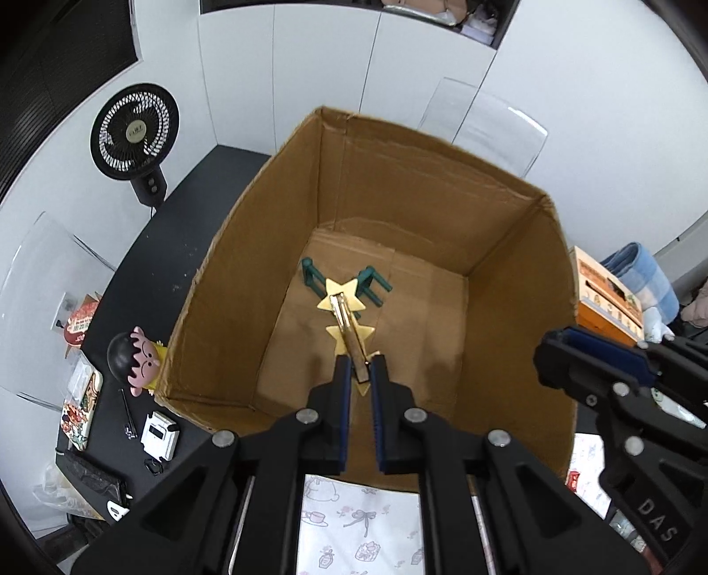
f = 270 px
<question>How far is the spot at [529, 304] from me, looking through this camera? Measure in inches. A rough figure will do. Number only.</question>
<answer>10</answer>
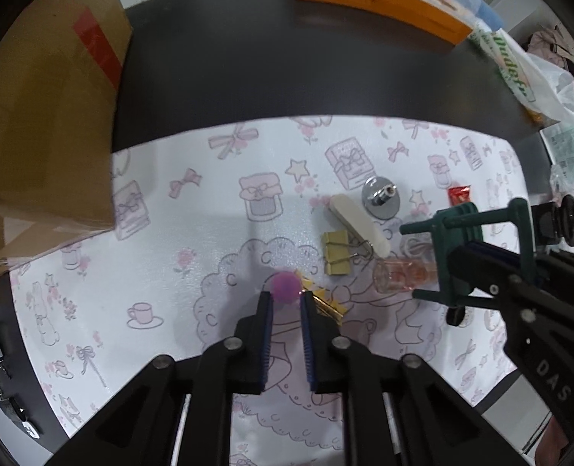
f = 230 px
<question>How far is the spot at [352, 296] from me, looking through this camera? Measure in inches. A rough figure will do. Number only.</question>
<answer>7</answer>
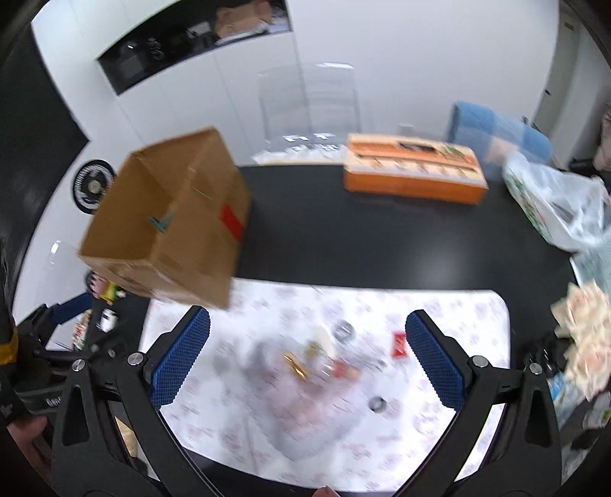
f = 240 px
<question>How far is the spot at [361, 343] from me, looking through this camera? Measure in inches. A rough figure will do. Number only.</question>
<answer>15</answer>
